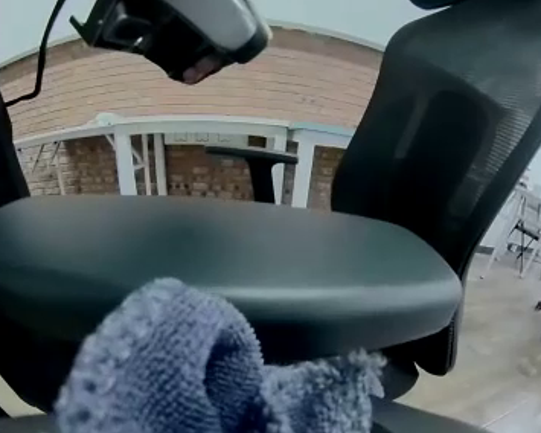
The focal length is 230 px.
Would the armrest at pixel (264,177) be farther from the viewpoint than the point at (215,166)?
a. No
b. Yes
a
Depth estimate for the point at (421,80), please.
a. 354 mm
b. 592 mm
a
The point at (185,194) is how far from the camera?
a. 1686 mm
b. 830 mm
a
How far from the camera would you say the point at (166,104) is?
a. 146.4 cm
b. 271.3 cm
a
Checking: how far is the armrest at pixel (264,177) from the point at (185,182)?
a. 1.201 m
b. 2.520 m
a
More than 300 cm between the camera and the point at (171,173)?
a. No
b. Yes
a
